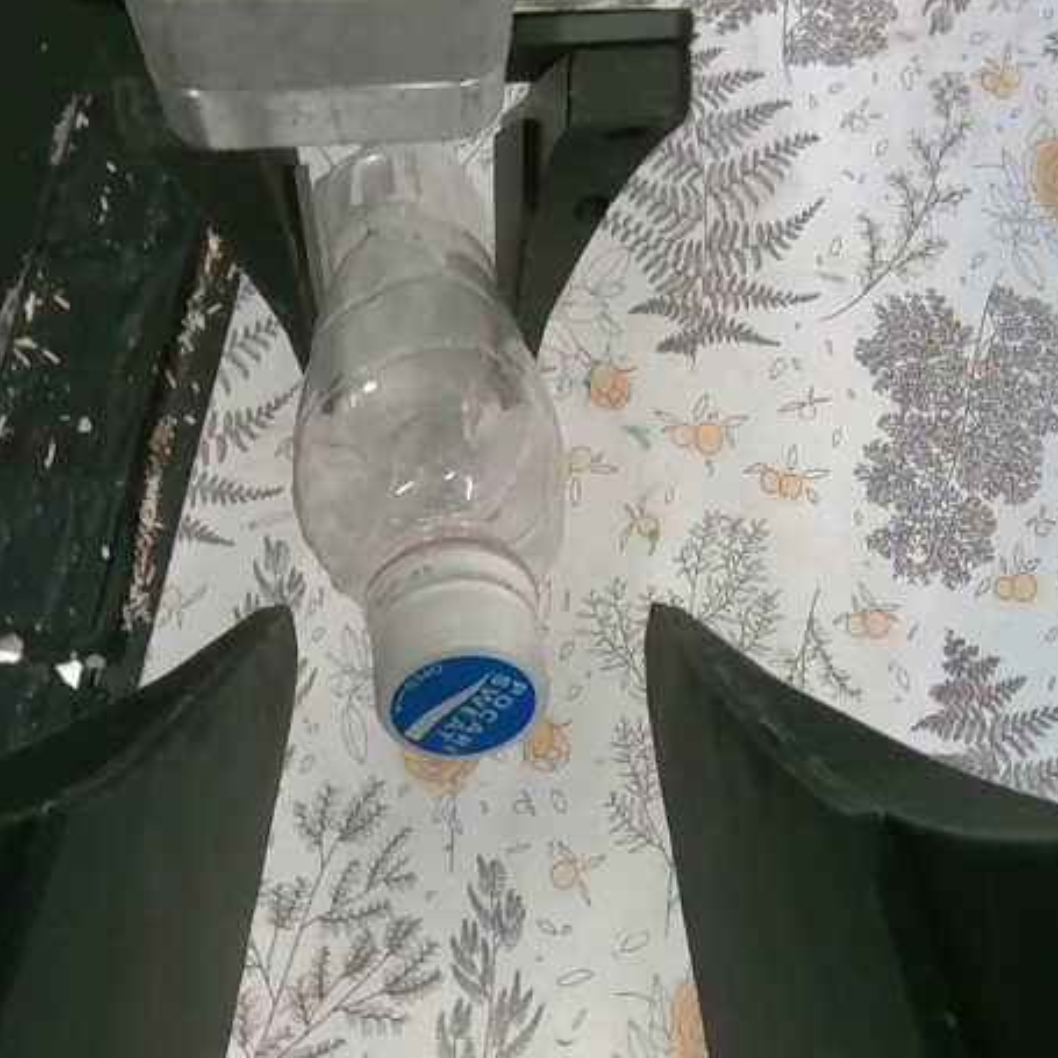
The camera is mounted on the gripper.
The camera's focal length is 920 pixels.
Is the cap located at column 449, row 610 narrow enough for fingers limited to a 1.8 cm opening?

No

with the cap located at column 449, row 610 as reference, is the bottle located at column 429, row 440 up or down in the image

Up

